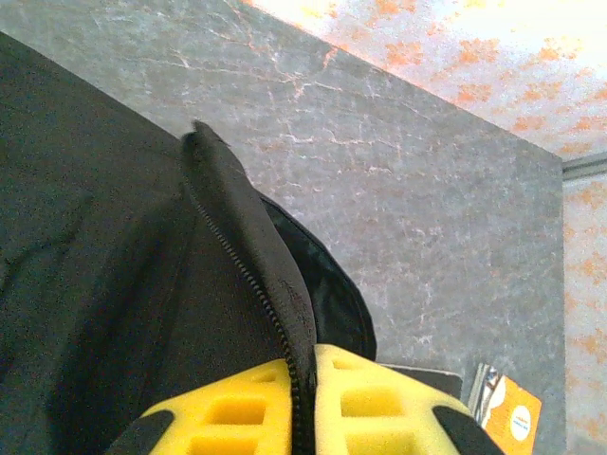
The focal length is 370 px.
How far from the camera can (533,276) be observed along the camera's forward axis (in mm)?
652

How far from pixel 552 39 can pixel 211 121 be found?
0.419m

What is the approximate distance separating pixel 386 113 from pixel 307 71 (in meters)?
0.131

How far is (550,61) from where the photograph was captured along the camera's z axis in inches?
19.03

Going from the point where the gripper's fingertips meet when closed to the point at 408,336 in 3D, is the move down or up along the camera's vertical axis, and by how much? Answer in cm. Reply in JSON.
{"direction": "down", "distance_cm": 11.2}

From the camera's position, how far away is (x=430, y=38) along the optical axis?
0.471 metres

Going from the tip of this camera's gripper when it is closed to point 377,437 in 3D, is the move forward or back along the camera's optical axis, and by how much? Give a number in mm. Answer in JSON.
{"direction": "back", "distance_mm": 35}

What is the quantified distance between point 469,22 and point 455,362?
1.484 ft

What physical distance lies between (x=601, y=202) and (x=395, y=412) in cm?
85.4

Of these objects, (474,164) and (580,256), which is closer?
(474,164)

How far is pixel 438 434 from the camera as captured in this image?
2.25 inches

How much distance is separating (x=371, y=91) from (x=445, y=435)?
20.39 inches

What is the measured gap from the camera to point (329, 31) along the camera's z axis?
0.478 metres

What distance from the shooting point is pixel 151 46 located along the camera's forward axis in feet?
1.250

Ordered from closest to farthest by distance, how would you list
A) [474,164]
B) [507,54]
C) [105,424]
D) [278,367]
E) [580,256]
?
1. [278,367]
2. [105,424]
3. [507,54]
4. [474,164]
5. [580,256]

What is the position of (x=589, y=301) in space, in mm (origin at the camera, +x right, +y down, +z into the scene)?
(543, 138, 691)

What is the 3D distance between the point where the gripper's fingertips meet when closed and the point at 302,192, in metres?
0.362

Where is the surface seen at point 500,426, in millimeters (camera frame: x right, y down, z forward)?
(301, 296, 553)

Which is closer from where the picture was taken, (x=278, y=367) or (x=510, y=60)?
(x=278, y=367)

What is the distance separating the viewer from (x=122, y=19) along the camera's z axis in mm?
371

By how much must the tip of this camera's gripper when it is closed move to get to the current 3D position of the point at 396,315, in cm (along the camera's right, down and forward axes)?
(12.9, 8.1, 40.3)

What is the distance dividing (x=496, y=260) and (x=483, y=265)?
1.45 inches

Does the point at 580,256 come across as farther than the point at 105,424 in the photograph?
Yes

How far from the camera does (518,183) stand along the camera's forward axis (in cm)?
66.0

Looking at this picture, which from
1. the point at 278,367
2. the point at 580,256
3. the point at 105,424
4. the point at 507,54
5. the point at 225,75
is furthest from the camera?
the point at 580,256

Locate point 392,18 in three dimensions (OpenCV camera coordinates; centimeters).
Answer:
(11.3, -25.4, 44.8)

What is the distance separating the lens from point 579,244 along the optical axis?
721mm
